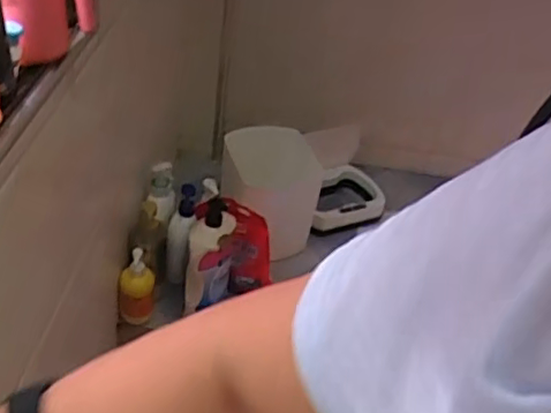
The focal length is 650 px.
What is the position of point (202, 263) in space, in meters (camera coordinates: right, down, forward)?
(-0.149, 0.115, 1.301)

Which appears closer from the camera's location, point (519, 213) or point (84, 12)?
point (519, 213)

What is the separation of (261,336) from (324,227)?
1.417m

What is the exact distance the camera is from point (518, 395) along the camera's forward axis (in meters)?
0.172

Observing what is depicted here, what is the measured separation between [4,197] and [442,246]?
1.265 meters

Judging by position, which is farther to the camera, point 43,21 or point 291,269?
point 291,269

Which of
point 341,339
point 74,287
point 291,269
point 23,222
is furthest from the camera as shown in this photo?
point 291,269

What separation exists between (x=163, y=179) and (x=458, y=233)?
1.356m

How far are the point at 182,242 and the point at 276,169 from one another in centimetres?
37.8

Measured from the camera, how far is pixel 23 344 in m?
1.483

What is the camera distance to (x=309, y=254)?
1683 millimetres

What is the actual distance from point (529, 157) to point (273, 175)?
157.0 cm

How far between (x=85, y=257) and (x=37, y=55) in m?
0.741

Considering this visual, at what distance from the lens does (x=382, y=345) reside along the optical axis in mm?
232

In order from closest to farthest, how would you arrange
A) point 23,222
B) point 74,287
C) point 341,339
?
point 341,339, point 23,222, point 74,287

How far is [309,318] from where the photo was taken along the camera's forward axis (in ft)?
0.896

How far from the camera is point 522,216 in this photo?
19.2 cm

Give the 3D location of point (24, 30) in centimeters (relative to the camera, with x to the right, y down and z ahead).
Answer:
(-31.1, -21.8, 77.5)

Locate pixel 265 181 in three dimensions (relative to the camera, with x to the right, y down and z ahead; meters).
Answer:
(-0.028, -0.067, 1.764)

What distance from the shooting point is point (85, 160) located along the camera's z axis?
4.525 ft

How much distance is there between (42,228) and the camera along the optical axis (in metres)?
1.391

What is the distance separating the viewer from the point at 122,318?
4.682 ft

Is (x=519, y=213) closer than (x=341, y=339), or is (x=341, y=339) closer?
(x=519, y=213)
